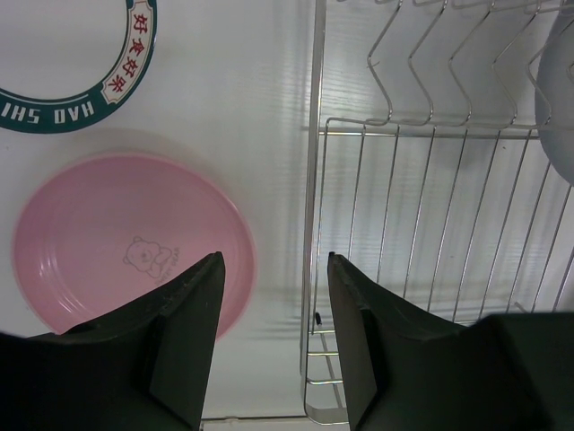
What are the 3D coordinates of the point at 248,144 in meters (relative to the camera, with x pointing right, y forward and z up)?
(-0.035, 0.300, 0.061)

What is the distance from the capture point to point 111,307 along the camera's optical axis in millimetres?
331

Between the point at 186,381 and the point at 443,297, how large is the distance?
35.0cm

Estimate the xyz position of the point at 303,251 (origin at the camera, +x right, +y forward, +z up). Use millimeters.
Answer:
(13, 342, -35)

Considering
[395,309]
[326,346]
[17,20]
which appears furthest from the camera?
[326,346]

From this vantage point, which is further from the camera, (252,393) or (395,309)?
(252,393)

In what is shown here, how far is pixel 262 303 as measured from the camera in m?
0.354

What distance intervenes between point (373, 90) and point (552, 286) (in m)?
0.312

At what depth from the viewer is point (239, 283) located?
1.101 feet

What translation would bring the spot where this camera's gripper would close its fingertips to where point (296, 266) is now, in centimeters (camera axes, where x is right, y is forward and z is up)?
(1.3, 19.6, -3.1)

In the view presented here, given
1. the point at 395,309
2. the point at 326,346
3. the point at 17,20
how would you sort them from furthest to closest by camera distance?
1. the point at 326,346
2. the point at 17,20
3. the point at 395,309

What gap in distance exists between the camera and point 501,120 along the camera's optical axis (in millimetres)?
324

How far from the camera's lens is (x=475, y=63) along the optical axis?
302 millimetres

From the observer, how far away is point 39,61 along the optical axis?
25.8cm

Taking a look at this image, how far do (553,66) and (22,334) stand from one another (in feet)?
1.788

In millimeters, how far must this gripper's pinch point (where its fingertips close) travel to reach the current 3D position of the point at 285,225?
180

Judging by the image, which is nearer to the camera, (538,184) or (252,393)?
(538,184)

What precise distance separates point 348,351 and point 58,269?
12.15 inches

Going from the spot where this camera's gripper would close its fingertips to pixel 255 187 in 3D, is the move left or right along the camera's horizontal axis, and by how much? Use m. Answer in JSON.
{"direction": "left", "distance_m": 0.025}

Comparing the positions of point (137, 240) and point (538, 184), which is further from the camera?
point (538, 184)

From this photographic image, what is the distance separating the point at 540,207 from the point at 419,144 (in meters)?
0.158

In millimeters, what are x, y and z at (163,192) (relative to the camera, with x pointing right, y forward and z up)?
(-109, 302, 20)

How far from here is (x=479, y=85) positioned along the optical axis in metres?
0.309

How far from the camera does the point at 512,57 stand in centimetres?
30.5

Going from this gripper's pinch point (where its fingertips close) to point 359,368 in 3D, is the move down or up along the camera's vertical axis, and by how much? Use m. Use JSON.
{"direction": "down", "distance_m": 0.017}

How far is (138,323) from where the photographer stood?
0.076 metres

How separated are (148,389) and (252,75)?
259 mm
